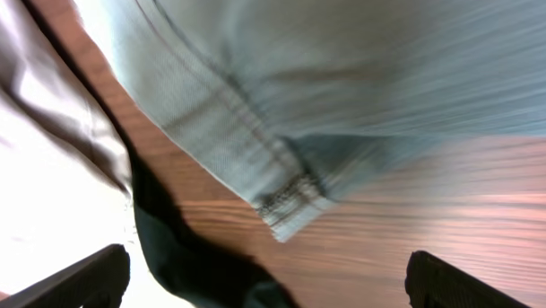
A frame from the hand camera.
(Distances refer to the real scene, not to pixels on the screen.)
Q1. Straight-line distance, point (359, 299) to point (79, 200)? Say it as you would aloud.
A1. twenty centimetres

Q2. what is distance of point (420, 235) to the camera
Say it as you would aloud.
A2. fifteen centimetres

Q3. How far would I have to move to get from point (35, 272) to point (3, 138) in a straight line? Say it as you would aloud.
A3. sixteen centimetres

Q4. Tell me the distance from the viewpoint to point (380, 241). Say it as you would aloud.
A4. seventeen centimetres

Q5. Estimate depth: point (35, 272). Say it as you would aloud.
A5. twenty-three centimetres

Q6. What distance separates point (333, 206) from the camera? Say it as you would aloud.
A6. sixteen centimetres

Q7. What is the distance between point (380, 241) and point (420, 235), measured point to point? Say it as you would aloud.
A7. two centimetres

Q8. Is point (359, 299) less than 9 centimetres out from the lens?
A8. no

